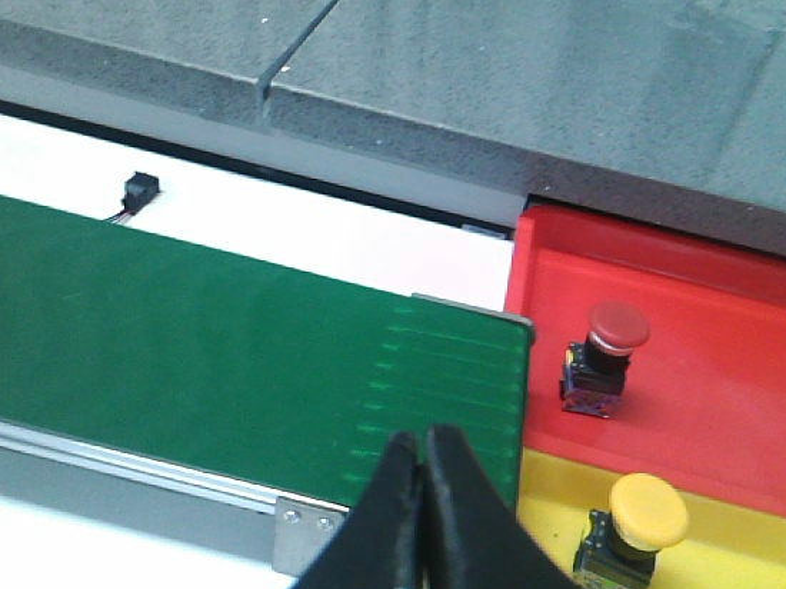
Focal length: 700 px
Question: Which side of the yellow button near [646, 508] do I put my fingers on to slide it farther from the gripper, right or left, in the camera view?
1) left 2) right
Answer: 1

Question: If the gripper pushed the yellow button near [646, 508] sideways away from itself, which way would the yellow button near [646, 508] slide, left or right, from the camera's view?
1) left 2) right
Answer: 2

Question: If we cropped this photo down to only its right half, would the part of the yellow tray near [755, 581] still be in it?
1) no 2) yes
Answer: 2

